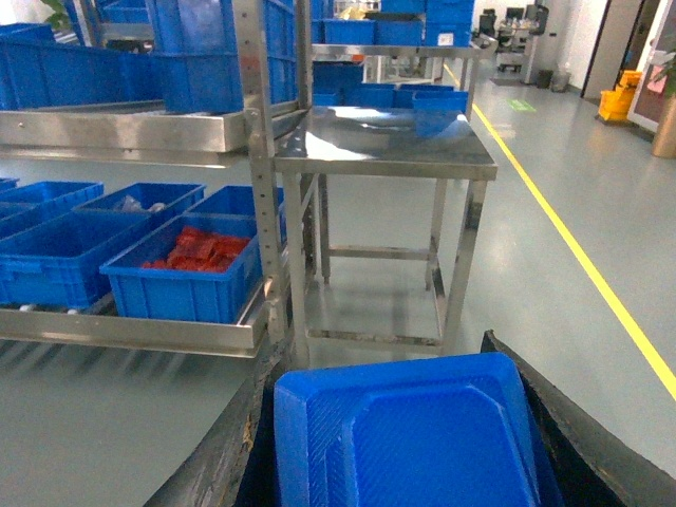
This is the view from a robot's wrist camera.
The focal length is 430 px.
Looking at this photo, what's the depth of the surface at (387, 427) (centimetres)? Maybe 6.6 centimetres.
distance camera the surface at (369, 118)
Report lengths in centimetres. The depth is 143.2 centimetres.
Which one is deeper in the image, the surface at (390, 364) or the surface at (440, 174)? That's the surface at (440, 174).
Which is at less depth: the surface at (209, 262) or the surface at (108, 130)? It's the surface at (108, 130).
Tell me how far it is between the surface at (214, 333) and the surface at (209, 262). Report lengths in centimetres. It comes to 27.6 centimetres.
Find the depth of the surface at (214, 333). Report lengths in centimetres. The camera is 116.2 centimetres from the surface at (214, 333).
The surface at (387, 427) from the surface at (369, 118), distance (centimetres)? roughly 146.1 centimetres
